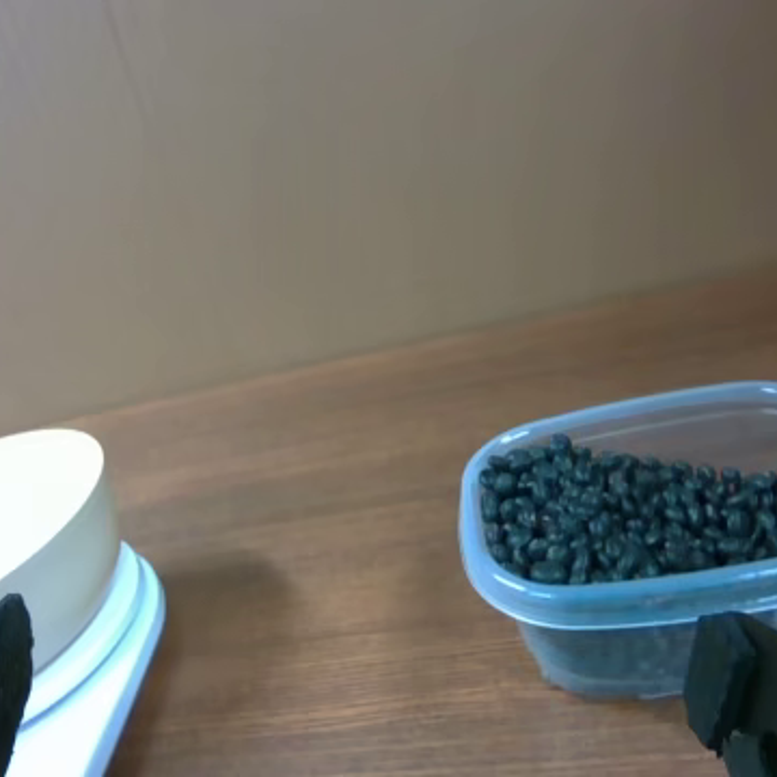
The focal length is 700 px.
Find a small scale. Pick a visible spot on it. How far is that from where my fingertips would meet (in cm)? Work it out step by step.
Where the fingertips would meet: at (369, 644), depth ≈ 9.5 cm
Small scale: at (87, 683), depth ≈ 32.5 cm
Ahead = object depth - fingertip depth = 32.5 - 9.5 = 23.0 cm
Right of the fingertips ≈ -13.2 cm
Down from the fingertips ≈ 10.4 cm
Total distance = √(ahead² + right² + down²) = √(23.0² + (-13.2)² + 10.4²) = 28.5 cm
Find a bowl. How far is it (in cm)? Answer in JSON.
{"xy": [605, 629], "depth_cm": 23.2}
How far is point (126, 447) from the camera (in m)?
0.599
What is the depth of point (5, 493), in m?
0.410
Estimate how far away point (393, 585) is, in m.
0.366
